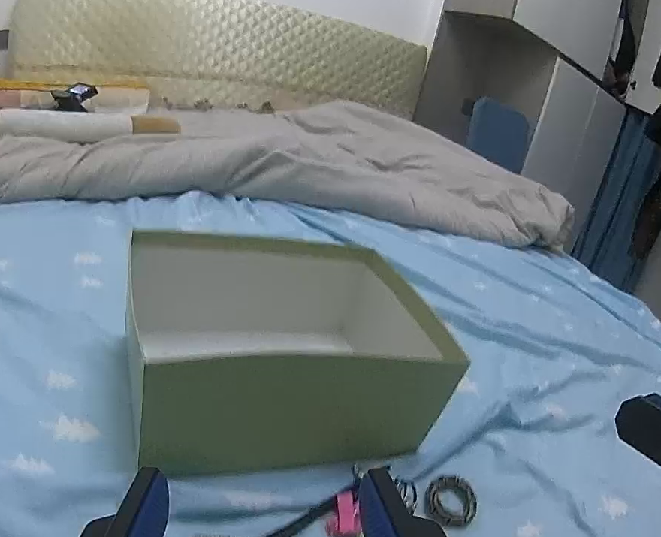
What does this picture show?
It shows an empty, open green box on a bed, with a few small items near a gripper in the foreground.

Say which is more distant from the camera: the cream headboard at (211, 49) or the spot at (580, 275).
The cream headboard at (211, 49)

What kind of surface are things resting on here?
They are resting on a bed covered with a light blue sheet that has a white pattern.

What distance is the green box at (288, 402) from the camera at (cm)?
29.4 centimeters

Pick the nearer of the spot at (223, 299) and the grey duvet at (211, 161).
The spot at (223, 299)

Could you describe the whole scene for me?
An open green box with a pale interior sits on a bed with a blue patterned sheet, and a dark ring-shaped item and something pink lie in front of it. Behind the box are a rumpled grey duvet and a quilted cream headboard. Pale cabinets stand to the right, and dark gripper parts show at the edges of the view.

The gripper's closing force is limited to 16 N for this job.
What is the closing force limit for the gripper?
16 N

